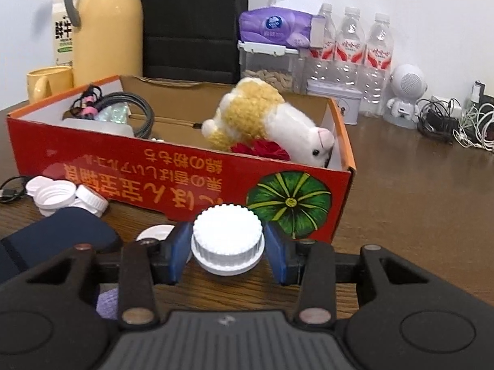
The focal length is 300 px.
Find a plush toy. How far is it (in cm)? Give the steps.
Location: (252, 112)
Edge pixels: (216, 110), (325, 129)
Apparent size = sqrt((325 - 216)^2 + (129 - 110)^2) = 111 px
True size: about 10.7 cm
Distance = focal length * true size / apparent size = 300 * 10.7 / 111 = 28.9 cm
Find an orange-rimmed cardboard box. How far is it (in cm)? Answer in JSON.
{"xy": [176, 178], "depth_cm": 21.7}
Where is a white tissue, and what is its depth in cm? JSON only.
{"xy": [307, 1], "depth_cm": 50.8}
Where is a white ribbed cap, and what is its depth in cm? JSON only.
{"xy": [228, 243], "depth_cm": 13.4}
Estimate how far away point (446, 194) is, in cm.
30.2
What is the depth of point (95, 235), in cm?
17.6
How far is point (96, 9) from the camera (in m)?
0.435
